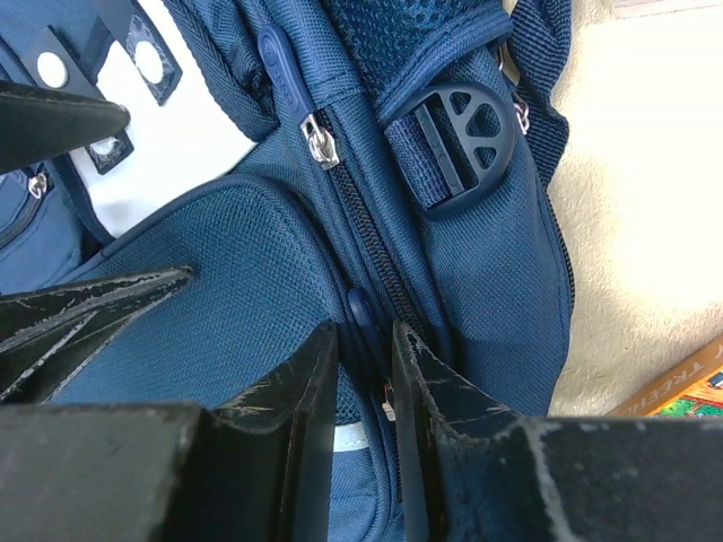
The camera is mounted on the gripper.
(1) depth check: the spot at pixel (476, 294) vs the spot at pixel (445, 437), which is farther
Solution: The spot at pixel (476, 294)
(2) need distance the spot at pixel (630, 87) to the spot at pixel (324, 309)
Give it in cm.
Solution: 11.7 centimeters
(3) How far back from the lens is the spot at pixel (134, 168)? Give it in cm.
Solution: 18.8 centimeters
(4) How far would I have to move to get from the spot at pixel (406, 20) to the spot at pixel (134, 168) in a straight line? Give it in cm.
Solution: 13.2 centimeters
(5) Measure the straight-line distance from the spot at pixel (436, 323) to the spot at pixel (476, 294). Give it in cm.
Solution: 1.6 centimeters
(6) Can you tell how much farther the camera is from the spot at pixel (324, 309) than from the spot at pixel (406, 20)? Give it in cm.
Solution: 3.1 centimeters
